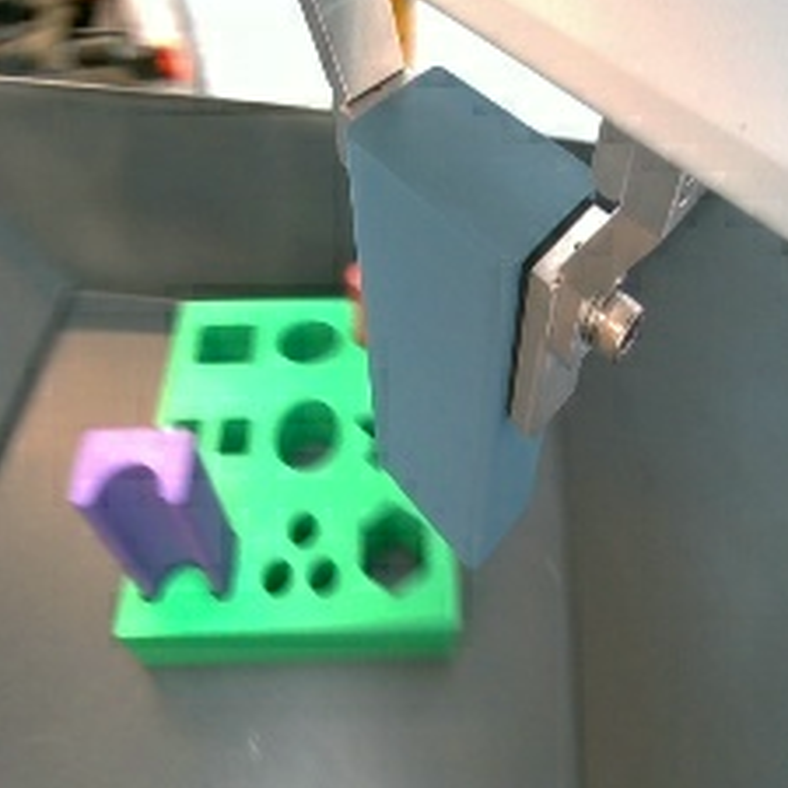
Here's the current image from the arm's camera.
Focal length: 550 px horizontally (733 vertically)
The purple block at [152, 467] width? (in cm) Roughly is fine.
8 cm.
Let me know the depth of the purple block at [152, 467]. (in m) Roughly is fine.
0.30 m.
